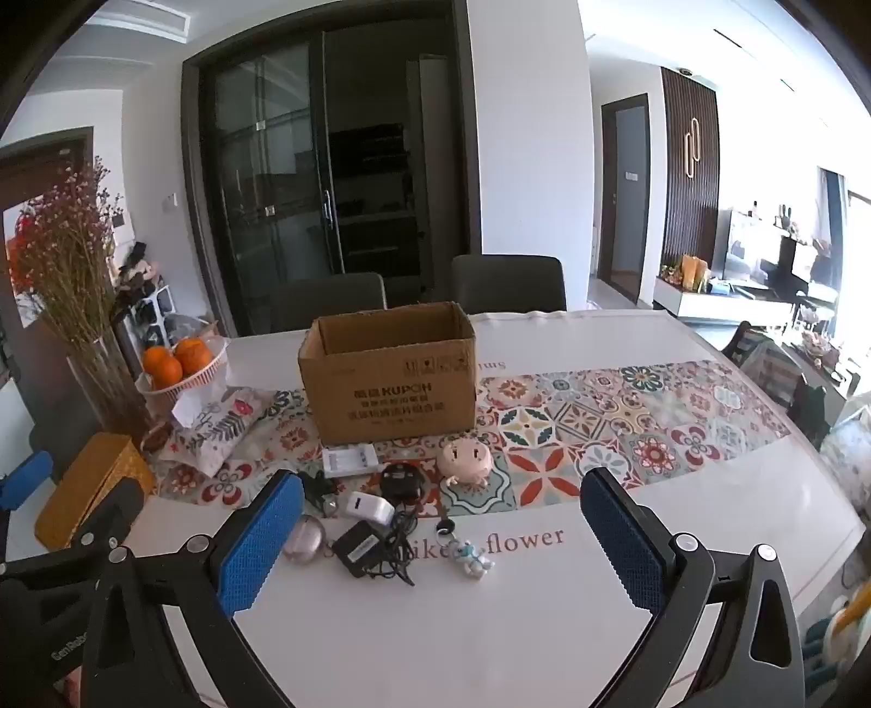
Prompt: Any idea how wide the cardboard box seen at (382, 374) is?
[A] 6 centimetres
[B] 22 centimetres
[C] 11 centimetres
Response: [B] 22 centimetres

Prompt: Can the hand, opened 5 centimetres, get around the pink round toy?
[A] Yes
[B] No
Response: [B] No

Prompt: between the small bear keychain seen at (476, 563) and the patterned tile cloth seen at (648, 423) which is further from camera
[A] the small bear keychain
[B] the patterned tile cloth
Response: [B] the patterned tile cloth

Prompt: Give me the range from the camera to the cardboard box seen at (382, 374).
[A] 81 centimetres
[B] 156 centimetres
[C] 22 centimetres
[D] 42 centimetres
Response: [D] 42 centimetres

